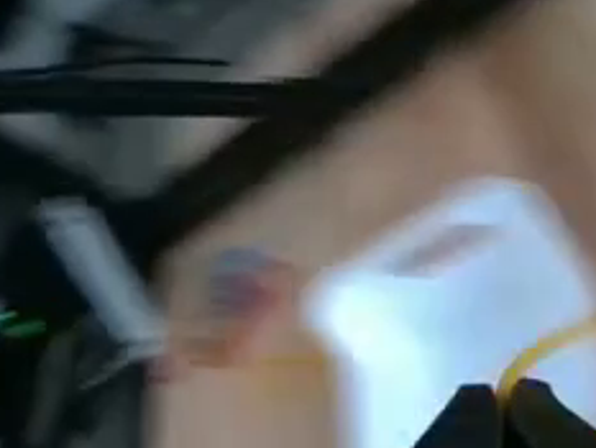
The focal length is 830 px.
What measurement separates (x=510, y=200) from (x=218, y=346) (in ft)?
1.064

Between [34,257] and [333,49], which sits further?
[34,257]

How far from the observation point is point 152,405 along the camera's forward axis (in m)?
0.688

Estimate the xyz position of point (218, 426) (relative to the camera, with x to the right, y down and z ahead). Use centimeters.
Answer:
(-5.5, 14.7, 61.1)

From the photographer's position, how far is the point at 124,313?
2.351 feet

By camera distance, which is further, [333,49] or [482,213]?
[333,49]

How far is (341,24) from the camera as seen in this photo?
77.4 cm

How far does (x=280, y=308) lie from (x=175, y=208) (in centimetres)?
20.2

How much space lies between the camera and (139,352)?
0.735 m

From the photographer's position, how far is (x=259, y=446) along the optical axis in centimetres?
56.6

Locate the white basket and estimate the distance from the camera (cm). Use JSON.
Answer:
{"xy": [454, 303], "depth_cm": 46.6}

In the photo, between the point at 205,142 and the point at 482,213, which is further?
the point at 205,142

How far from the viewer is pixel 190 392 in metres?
0.655

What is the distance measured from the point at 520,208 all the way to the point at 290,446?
0.239 metres

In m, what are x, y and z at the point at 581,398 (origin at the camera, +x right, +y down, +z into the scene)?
(0.143, 0.088, 0.399)

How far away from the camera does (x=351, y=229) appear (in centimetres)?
61.7

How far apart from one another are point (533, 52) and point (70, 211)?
1.307 ft

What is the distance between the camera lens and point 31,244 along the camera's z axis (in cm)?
86.1
